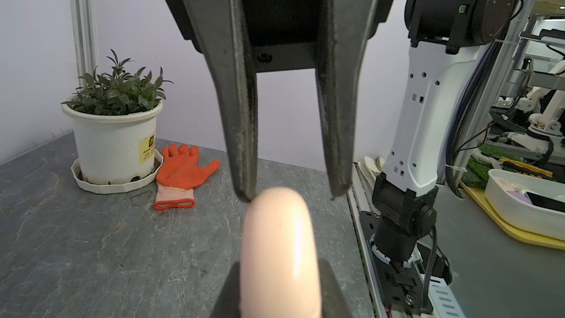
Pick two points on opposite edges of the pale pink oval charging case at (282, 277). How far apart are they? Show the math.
Physical size ≈ 2.0 cm
Edge pixels: (239, 278), (318, 277)
Size in the image = √((318 − 239)² + (278 − 277)²) = 79 px
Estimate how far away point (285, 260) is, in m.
0.065
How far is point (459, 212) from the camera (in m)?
0.616
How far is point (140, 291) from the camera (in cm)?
34.7
